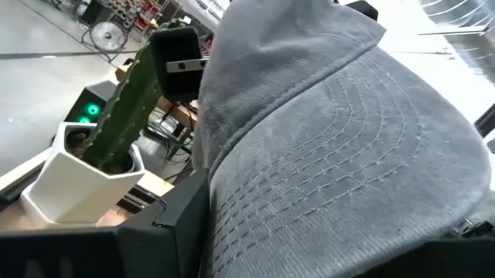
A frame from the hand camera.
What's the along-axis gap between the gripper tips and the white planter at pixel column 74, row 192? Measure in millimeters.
221 mm
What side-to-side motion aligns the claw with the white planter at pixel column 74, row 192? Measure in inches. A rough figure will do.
left by 11 in
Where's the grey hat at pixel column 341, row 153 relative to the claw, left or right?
right
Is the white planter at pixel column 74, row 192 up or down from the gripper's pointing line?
down
